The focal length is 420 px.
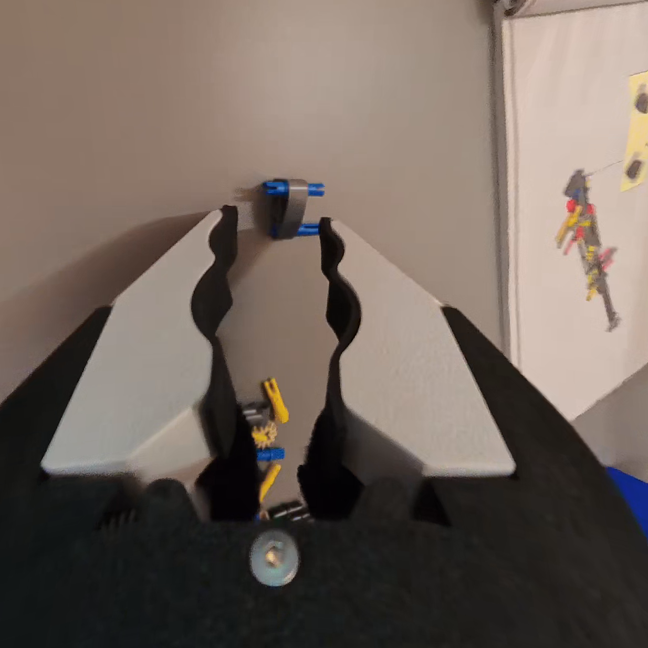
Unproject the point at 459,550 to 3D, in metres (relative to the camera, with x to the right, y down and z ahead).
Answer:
(0.015, 0.025, 0.057)

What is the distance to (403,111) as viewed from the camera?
0.579ft

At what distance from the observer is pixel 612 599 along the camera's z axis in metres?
0.059

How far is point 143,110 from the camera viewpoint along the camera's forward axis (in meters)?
0.122

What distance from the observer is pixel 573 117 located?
232 mm

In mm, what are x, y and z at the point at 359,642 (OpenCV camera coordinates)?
(3, 31, 49)

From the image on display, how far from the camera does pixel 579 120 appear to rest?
0.235m

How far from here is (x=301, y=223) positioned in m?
0.154

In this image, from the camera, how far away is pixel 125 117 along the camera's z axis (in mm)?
120

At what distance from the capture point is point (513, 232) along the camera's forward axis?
237 millimetres

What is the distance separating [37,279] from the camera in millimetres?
123
